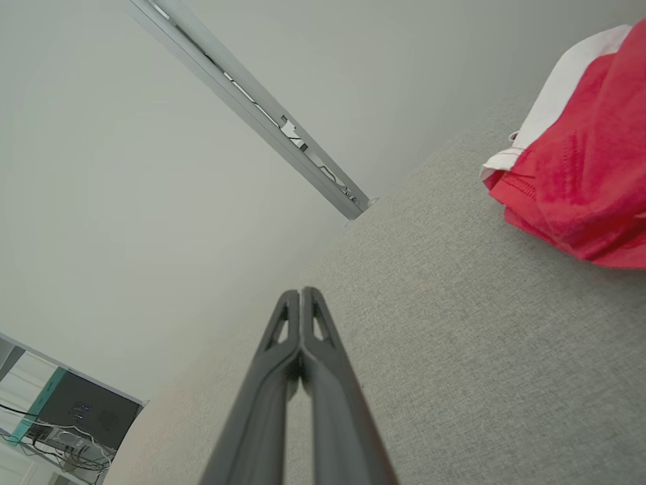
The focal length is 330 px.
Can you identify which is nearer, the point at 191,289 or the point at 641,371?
the point at 641,371

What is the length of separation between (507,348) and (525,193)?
9.1 cm

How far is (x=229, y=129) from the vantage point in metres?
0.683

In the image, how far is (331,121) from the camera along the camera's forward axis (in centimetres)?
69.1

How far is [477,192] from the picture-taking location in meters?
0.306

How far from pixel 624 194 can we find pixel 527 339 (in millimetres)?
86

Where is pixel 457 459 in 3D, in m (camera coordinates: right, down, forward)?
(0.072, 0.116, 0.173)

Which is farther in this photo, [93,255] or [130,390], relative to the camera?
[130,390]

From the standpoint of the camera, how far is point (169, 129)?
2.204ft

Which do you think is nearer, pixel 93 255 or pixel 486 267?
pixel 486 267

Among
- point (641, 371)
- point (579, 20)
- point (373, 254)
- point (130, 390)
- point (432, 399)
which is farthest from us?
point (130, 390)

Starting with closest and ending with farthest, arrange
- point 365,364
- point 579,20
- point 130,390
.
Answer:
point 365,364 → point 579,20 → point 130,390

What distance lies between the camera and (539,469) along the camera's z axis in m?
0.147

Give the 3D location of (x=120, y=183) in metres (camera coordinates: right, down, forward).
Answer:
(-0.449, -0.131, 0.709)

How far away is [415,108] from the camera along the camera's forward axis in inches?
26.93

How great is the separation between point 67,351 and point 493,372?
1.155 m

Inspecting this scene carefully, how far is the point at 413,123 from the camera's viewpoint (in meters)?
0.699

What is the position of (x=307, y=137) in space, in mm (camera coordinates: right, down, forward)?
(-33, -215, 702)

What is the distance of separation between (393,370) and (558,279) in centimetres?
11.7

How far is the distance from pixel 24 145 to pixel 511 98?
868mm

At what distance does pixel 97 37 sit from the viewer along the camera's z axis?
0.584 metres

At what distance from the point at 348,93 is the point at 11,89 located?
65.0cm

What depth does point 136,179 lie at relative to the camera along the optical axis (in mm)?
708
